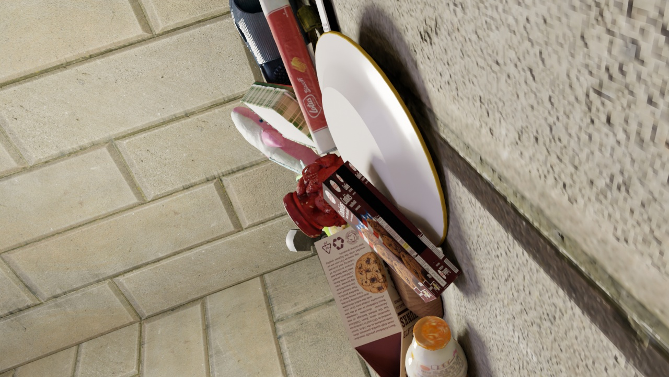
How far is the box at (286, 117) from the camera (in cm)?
78.7
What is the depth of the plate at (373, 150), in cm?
46.8
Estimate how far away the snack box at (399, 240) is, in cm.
44.5
